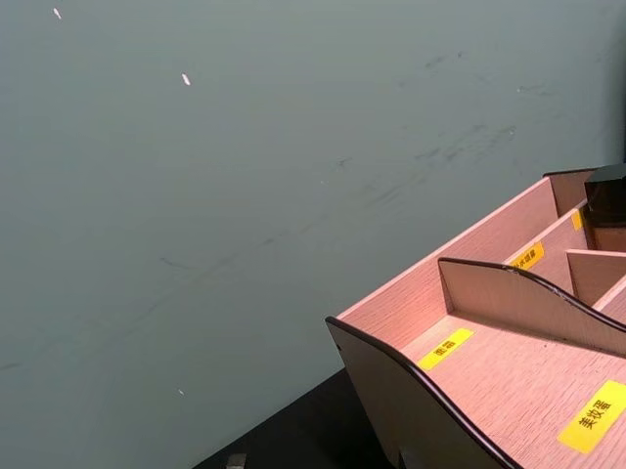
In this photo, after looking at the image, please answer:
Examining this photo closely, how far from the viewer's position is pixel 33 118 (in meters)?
0.325

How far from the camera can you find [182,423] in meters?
0.409

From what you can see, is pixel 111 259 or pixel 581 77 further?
pixel 581 77

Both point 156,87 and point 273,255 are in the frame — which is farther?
point 273,255

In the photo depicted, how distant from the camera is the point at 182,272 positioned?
386mm

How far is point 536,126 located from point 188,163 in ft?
1.480

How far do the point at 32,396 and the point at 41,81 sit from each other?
0.285 meters

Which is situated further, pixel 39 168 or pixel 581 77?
pixel 581 77

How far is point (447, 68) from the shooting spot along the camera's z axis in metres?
0.455

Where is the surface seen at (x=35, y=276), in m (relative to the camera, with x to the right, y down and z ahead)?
(-0.250, 0.043, 0.343)

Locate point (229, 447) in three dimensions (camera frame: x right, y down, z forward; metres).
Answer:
(-0.093, 0.240, 0.419)

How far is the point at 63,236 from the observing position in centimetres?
34.6

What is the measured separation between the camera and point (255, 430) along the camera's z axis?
0.425 meters

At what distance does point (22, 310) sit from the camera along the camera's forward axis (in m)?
0.343

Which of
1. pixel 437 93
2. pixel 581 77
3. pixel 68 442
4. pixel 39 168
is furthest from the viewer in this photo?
pixel 581 77

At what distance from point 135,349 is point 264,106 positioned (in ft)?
0.905

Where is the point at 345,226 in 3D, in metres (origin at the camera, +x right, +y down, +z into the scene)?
(0.035, -0.003, 0.440)

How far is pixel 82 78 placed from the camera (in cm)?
33.3

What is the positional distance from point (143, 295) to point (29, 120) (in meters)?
0.182

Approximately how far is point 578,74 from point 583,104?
1.62 inches

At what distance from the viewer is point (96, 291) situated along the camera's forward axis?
1.186 feet

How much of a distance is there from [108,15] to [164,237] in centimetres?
20.3

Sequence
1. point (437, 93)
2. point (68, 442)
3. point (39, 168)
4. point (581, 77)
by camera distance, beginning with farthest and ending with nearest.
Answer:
point (581, 77), point (437, 93), point (68, 442), point (39, 168)
